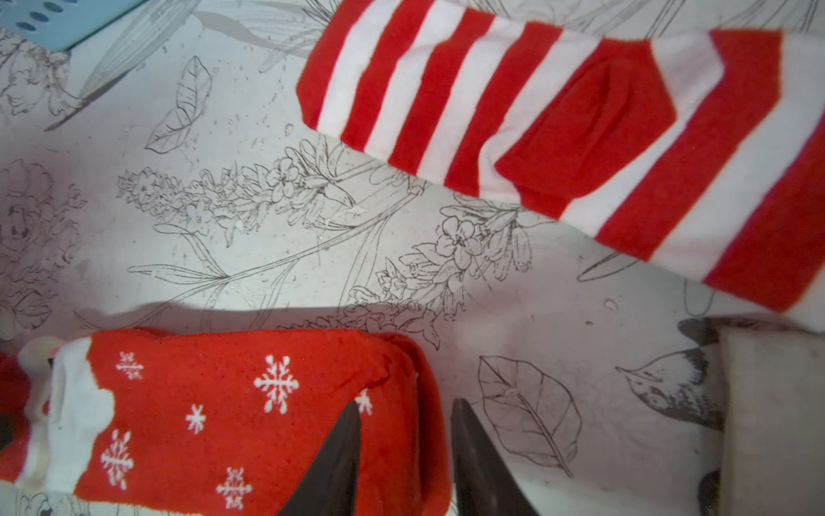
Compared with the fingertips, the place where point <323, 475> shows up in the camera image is lower.
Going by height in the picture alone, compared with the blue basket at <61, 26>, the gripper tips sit lower.
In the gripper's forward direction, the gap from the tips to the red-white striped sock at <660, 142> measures 1.6 inches.
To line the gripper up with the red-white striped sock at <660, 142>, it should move 3.3 inches to the right and 3.0 inches up.
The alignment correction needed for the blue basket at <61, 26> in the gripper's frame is 9.8 inches to the left and 5.2 inches up.
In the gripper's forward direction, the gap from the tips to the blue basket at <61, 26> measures 7.5 inches.
